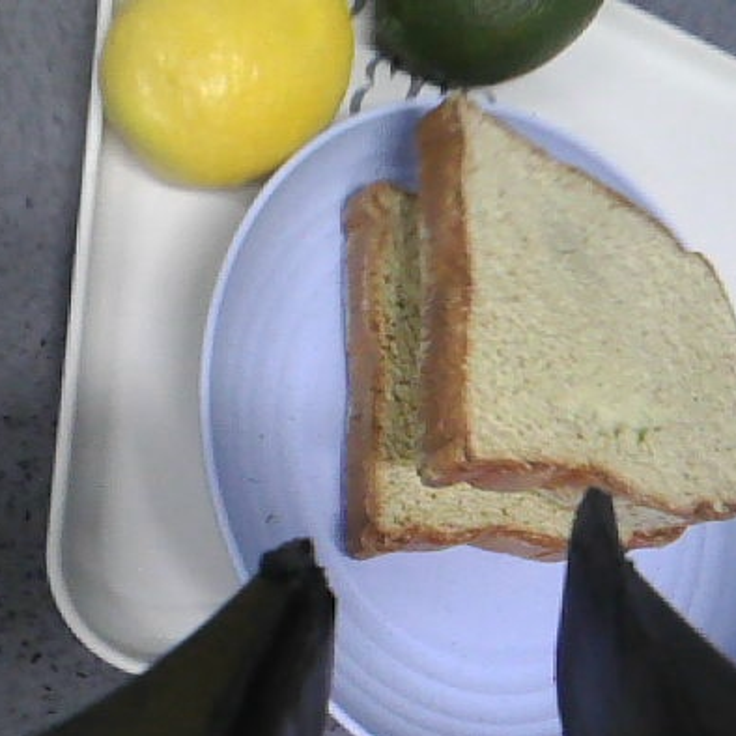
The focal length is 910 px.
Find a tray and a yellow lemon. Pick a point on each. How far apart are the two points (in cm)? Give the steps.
Tray: pixel (131, 428), depth ≈ 25.7 cm
Yellow lemon: pixel (226, 73), depth ≈ 23.9 cm
Gap across the image ≈ 9.8 cm
Depth gap = 25.7 − 23.9 = 1.8 cm
Straight-line distance = √(gap across the image² + depth gap²) = √(9.8² + 1.8²) = 10.0 cm
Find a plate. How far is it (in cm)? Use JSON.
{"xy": [486, 673], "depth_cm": 29.4}
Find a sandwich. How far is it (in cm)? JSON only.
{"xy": [581, 355], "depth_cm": 26.7}
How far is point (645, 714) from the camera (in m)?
0.09
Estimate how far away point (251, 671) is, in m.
0.09
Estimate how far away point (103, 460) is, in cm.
25.1
